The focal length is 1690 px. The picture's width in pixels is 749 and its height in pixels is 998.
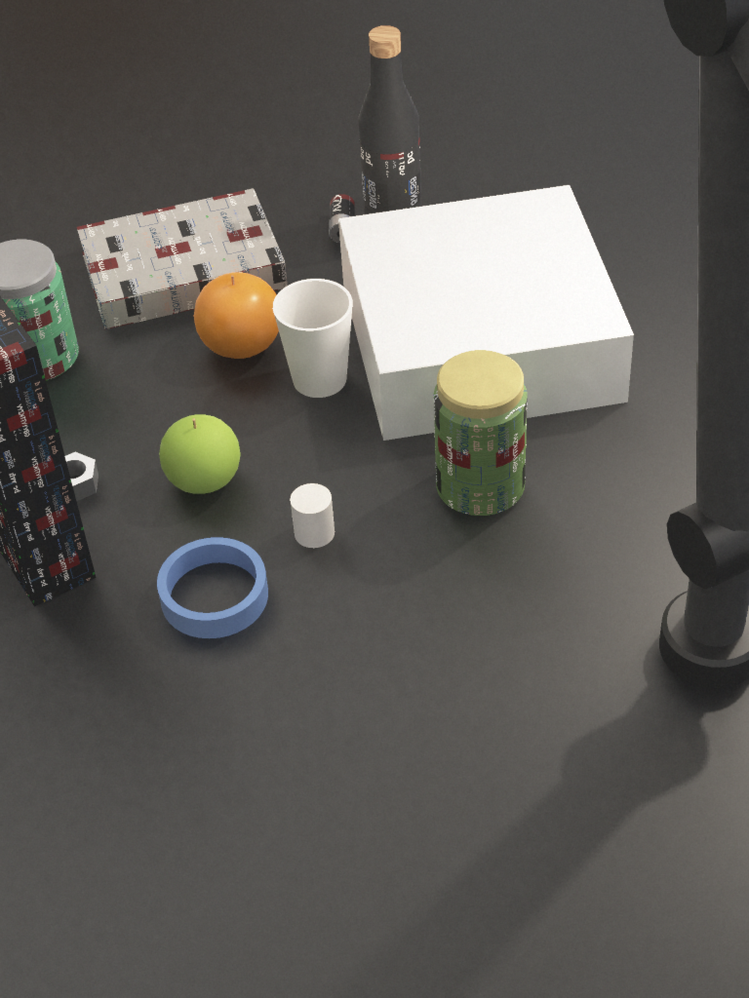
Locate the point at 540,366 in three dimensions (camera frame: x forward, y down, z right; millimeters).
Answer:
(1528, -119, 150)

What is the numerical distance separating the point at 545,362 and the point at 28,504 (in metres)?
0.478

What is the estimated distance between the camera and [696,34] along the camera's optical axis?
1.002 metres

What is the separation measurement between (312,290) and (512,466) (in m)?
0.276

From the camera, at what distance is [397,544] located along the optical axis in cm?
147.4

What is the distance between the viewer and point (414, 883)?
1.245 metres

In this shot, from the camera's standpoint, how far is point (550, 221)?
163.5cm

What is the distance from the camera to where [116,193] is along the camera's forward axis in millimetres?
1841

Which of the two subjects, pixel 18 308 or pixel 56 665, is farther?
pixel 18 308

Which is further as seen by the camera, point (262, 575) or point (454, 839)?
point (262, 575)

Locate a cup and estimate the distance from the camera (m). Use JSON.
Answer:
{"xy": [319, 347], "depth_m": 1.548}

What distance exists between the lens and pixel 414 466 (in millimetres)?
1537

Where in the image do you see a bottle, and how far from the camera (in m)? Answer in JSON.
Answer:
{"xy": [388, 131], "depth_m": 1.654}

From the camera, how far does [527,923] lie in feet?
3.999

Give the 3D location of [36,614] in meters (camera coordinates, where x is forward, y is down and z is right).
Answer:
(1.438, 0.098, -0.287)

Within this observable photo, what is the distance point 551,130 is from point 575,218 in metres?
0.284

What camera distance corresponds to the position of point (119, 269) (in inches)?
66.82

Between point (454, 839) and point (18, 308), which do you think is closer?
point (454, 839)

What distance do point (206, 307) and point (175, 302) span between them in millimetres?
97
